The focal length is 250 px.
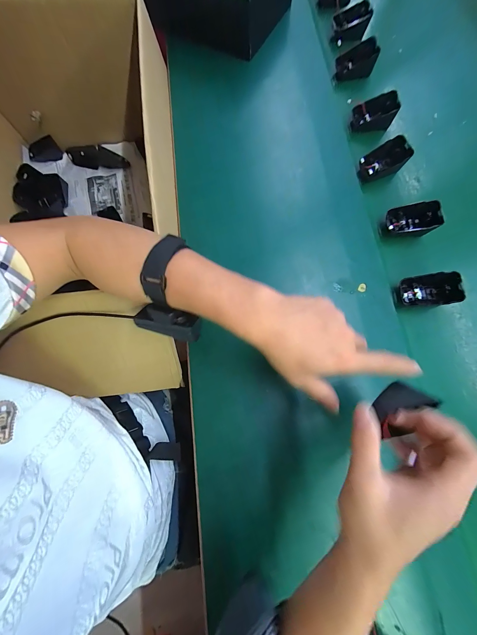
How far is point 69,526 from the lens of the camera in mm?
257

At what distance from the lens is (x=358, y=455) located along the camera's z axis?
8.10 inches

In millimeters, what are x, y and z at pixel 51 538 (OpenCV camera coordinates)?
(-178, 211, 237)

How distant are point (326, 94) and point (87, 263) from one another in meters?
0.55

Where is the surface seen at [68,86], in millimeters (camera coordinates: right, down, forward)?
(-343, -465, 501)

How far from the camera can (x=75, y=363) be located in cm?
34.6

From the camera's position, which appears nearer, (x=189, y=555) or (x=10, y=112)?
(x=189, y=555)

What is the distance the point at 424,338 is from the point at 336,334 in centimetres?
22.3

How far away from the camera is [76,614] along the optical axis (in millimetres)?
217

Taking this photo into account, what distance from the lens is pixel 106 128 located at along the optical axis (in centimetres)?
60.2

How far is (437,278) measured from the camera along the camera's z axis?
344 mm

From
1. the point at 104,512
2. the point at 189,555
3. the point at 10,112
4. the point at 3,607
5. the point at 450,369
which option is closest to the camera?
the point at 3,607

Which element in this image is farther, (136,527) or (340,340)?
(136,527)

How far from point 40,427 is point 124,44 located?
0.62 metres

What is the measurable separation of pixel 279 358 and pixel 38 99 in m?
0.73

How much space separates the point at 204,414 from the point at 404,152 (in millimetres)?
510

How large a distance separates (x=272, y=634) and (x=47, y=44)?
0.83m

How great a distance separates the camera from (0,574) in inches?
7.28

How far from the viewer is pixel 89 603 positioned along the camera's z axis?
227 millimetres

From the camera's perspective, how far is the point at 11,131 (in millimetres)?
581

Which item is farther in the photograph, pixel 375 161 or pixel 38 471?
pixel 375 161

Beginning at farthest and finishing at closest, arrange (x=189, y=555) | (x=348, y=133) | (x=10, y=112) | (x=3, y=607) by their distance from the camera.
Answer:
1. (x=10, y=112)
2. (x=348, y=133)
3. (x=189, y=555)
4. (x=3, y=607)

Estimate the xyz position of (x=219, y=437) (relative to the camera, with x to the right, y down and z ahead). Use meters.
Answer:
(-0.028, 0.178, 0.369)
